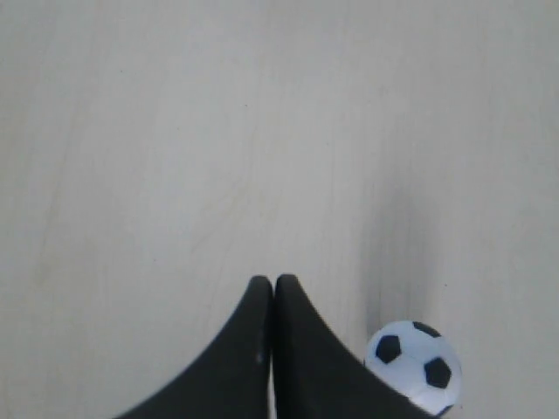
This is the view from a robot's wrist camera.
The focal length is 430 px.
(1) How far is the spot at pixel (362, 401) from me, looking through this camera, in cm?
Solution: Along the camera's viewing axis, the spot at pixel (362, 401) is 6.3 centimetres out.
(2) What is the distance between the camera and the spot at pixel (293, 241), in cm?
Solution: Along the camera's viewing axis, the spot at pixel (293, 241) is 18.8 centimetres out.
(3) How far is the spot at pixel (488, 58) to the spot at pixel (293, 241), in cm?
Solution: From the spot at pixel (488, 58) to the spot at pixel (293, 241) it is 16.2 centimetres.
(4) What is the distance between the camera and the spot at pixel (488, 58), in cm?
Solution: Seen from the camera, the spot at pixel (488, 58) lies at a depth of 24.8 centimetres.
(5) Which is closer to where the photo was taken from, the spot at pixel (251, 319) or the spot at pixel (514, 330)?
Solution: Comparing how far the spot at pixel (251, 319) and the spot at pixel (514, 330) are from the camera, the nearer is the spot at pixel (251, 319).
(6) Please compute the straight-line distance between the spot at pixel (514, 330) and the spot at pixel (362, 401). Give it in cm.
Solution: The distance separating the spot at pixel (514, 330) and the spot at pixel (362, 401) is roughly 16.3 centimetres.
(7) Can you estimate how far the spot at pixel (251, 319) is from the spot at pixel (17, 273), in cm?
Solution: The spot at pixel (17, 273) and the spot at pixel (251, 319) are 11.8 centimetres apart.
(8) From where this photo was taken, how far away is the spot at pixel (17, 273), in cm?
Solution: The spot at pixel (17, 273) has a depth from the camera of 16.4 centimetres.
